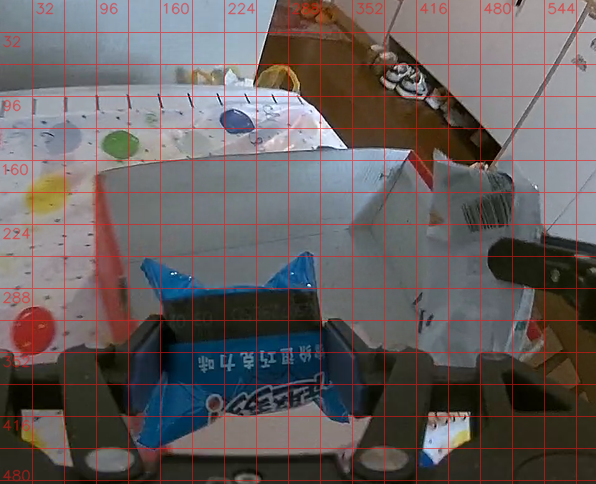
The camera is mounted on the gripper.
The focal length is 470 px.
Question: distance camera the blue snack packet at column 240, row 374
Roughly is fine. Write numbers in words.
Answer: one hundred thirty-two millimetres

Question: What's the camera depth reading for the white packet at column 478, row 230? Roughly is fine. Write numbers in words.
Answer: two hundred sixteen millimetres

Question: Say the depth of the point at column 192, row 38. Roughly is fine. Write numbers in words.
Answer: one thousand one hundred fifty-two millimetres

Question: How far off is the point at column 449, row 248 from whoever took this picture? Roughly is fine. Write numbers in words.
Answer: two hundred twenty-nine millimetres

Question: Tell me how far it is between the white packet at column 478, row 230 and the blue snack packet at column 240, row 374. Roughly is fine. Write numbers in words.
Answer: one hundred forty-two millimetres

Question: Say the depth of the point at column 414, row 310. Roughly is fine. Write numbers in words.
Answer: four hundred twenty-five millimetres

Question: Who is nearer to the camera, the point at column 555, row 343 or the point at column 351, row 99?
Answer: the point at column 555, row 343

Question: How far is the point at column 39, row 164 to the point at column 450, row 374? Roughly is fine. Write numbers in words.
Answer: four hundred twenty-five millimetres

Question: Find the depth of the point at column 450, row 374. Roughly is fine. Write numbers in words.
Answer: ninety-five millimetres

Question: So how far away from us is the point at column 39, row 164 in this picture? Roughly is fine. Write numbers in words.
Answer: three hundred ninety-six millimetres

